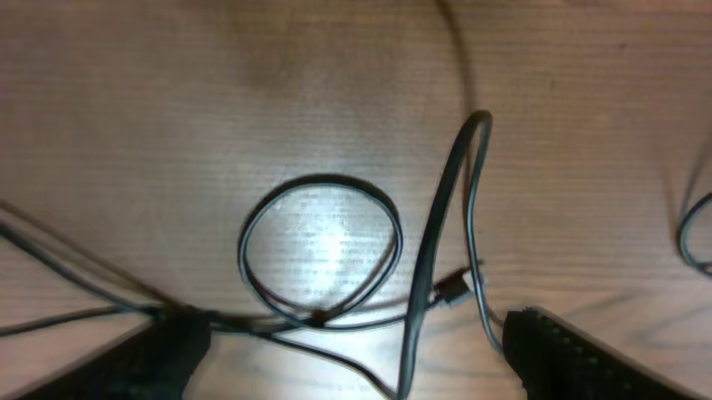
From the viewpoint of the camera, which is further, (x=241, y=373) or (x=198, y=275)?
(x=241, y=373)

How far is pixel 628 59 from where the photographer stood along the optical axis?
186mm

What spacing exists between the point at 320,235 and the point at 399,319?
3.36 inches

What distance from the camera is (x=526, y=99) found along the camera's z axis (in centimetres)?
18.9

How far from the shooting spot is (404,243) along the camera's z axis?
0.714ft

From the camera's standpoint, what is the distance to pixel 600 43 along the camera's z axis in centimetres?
18.1

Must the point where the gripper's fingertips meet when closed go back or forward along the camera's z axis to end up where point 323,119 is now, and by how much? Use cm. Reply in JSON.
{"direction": "forward", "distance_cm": 8.6}

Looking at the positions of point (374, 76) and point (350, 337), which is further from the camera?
point (350, 337)

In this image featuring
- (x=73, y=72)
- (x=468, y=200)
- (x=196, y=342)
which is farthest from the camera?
(x=468, y=200)

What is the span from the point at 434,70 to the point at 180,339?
156 millimetres

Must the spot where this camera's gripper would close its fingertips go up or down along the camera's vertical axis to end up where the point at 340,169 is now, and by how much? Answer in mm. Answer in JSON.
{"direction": "up", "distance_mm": 50}

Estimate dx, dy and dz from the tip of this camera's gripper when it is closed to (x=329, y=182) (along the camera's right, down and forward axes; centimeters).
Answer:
(-1.4, -4.3, 10.0)

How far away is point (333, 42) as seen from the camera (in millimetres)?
167

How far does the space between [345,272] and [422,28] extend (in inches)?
5.53

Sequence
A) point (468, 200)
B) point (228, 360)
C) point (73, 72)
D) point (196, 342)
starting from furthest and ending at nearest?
point (228, 360) > point (468, 200) > point (73, 72) > point (196, 342)

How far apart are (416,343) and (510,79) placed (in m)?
0.181

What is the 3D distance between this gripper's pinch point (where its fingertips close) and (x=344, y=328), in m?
0.151

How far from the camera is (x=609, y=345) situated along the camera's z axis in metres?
0.280

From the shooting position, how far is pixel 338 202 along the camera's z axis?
0.659ft

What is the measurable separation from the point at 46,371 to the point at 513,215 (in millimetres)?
308

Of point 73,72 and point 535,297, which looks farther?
point 535,297

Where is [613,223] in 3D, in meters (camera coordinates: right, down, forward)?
(0.164, 0.015, 0.231)

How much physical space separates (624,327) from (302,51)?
0.994 ft

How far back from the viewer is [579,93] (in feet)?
0.627

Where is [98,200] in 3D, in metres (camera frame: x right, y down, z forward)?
(-0.134, 0.000, 0.184)

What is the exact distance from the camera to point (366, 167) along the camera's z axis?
19.4cm

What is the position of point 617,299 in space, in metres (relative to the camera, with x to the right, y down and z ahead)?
(0.189, 0.072, 0.260)
